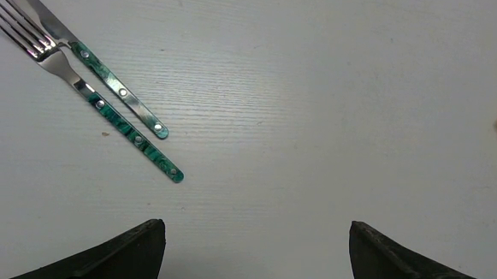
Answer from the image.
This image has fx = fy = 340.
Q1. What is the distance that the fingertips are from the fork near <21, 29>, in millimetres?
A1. I'd put it at 306 mm.

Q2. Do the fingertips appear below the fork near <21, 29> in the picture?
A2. Yes.

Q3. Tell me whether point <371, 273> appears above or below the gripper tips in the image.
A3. In the image, point <371, 273> is below the gripper tips.

